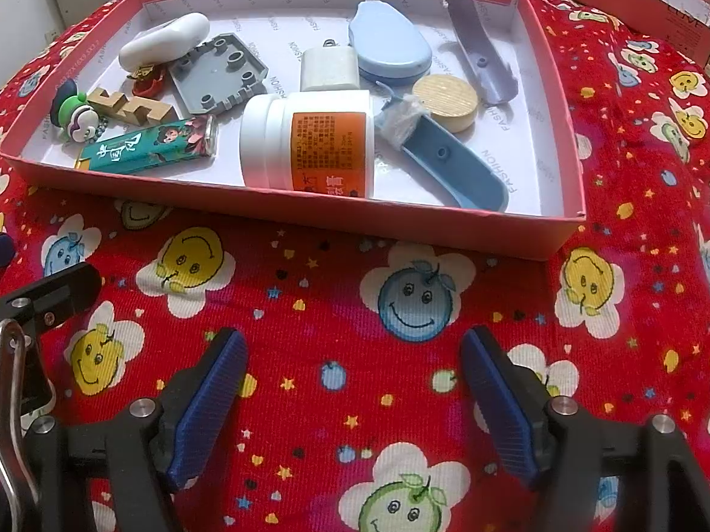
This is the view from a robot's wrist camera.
For the shallow pink box versus the round wooden disc, closer to the camera is the round wooden disc.
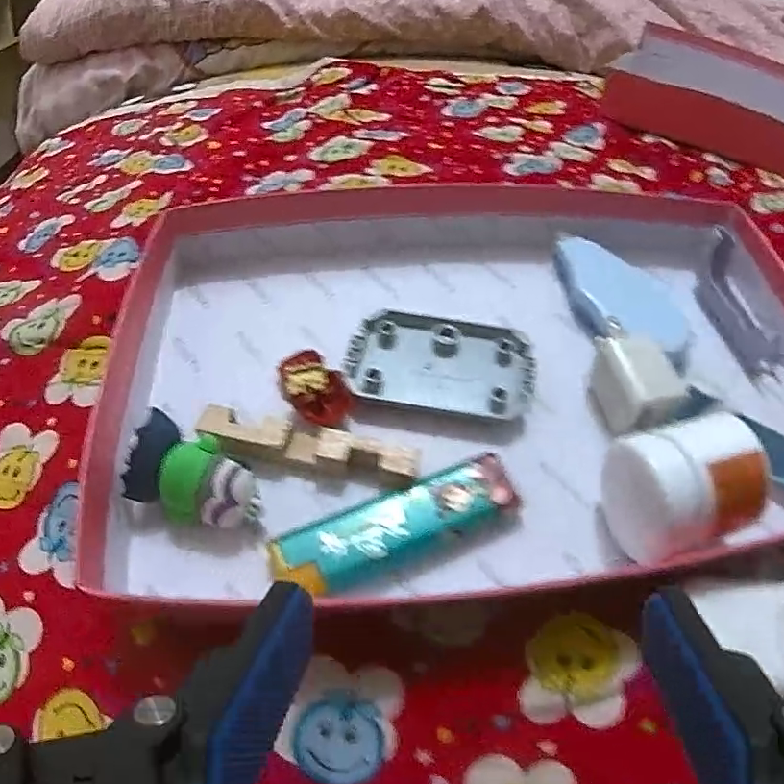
For the pink-rimmed shallow box seen at (239, 284) versus the teal lighter, closer to the camera is the teal lighter.
